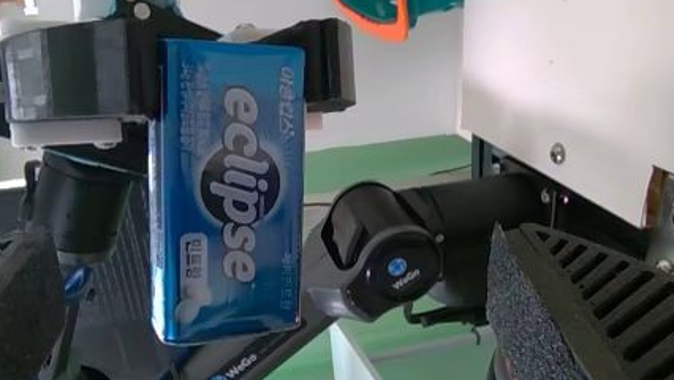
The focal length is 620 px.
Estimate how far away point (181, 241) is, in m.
0.155
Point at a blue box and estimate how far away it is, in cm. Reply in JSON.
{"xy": [227, 151], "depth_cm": 15.6}
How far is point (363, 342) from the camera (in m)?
1.231
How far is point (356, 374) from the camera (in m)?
1.094
